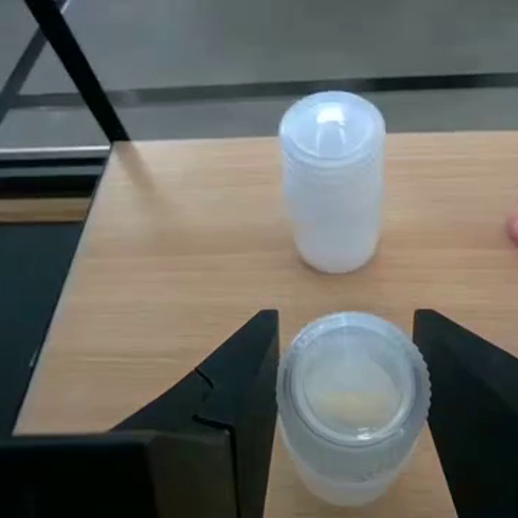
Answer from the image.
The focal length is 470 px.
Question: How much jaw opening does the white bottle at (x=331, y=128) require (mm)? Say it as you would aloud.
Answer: Thirty-two millimetres.

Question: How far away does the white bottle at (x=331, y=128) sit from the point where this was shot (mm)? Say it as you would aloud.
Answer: One hundred thirty-seven millimetres.

